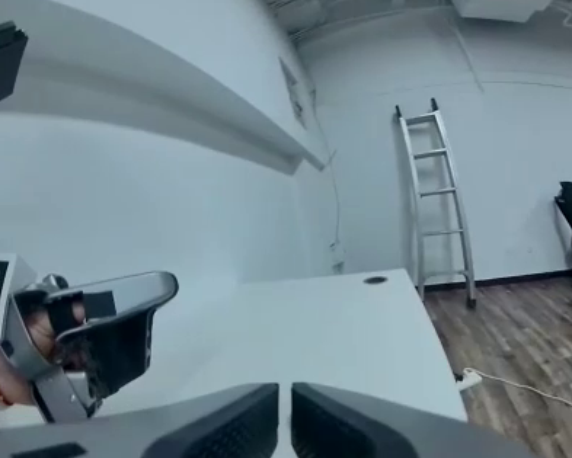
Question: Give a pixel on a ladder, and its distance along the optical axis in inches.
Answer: (438, 197), 78.6 inches

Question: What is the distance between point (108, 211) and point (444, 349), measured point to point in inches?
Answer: About 73.2 inches

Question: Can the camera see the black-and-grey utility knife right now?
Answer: No

